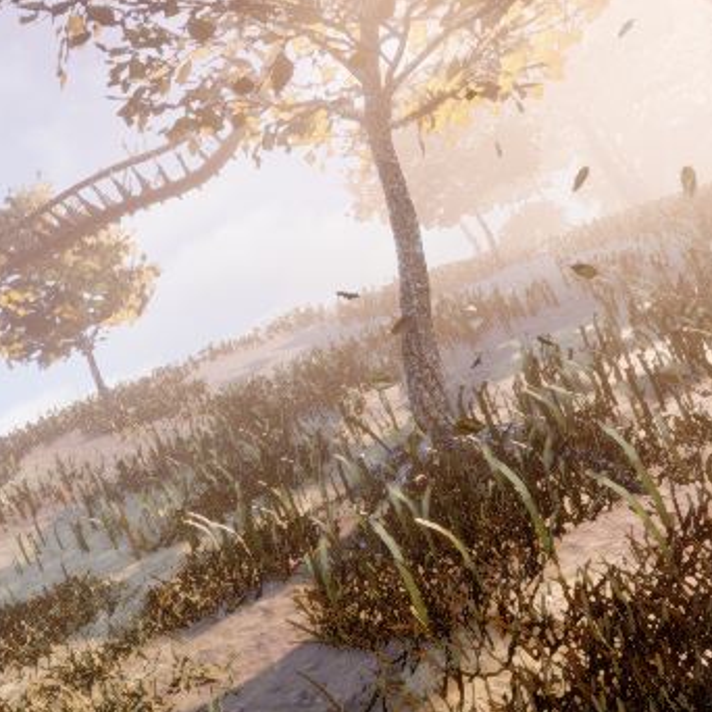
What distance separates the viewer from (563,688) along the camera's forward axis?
4913 mm

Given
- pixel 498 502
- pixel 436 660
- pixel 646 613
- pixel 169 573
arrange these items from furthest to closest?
pixel 169 573 > pixel 498 502 > pixel 436 660 > pixel 646 613

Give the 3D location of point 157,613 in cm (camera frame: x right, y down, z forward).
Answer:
(-268, 337, 870)

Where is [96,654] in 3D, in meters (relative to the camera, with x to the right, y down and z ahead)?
(-3.22, 3.65, 8.00)

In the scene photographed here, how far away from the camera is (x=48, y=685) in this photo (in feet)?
25.9

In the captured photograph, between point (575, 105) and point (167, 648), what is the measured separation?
180 feet

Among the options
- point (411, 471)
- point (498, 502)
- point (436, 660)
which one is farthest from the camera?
point (411, 471)

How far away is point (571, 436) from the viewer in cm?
858

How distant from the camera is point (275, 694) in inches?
240

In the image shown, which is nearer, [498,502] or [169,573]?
[498,502]

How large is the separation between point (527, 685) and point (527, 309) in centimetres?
1772

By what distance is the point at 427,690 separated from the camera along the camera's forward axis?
5.40 metres

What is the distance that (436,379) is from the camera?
11040 mm

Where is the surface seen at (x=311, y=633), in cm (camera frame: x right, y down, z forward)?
(-50, 273, 677)

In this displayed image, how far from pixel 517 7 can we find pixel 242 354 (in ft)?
107

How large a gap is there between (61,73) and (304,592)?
876 cm

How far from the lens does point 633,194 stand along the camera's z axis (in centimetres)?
4858

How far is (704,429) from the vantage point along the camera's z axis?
811cm

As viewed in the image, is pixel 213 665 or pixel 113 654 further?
pixel 113 654

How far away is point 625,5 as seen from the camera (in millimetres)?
42819

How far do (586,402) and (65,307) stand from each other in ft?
76.8

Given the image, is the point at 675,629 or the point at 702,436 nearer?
the point at 675,629

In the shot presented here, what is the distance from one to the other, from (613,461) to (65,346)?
31.3 metres
